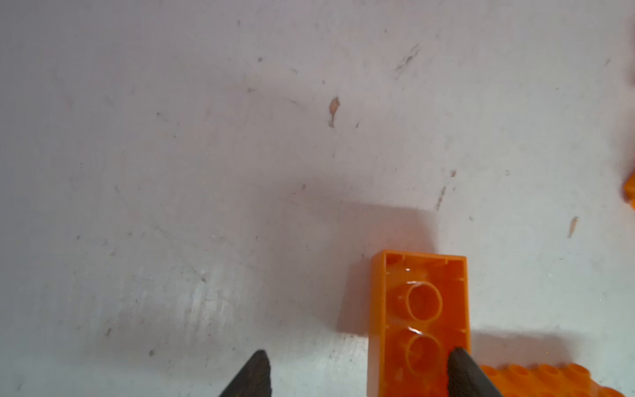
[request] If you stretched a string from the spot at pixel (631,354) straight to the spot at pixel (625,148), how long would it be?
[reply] 4.0 inches
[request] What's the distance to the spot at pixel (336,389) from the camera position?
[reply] 5.0 inches
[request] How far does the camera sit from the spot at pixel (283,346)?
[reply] 4.9 inches
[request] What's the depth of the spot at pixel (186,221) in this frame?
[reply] 4.6 inches
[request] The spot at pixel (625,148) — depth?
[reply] 4.8 inches
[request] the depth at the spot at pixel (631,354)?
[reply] 5.2 inches
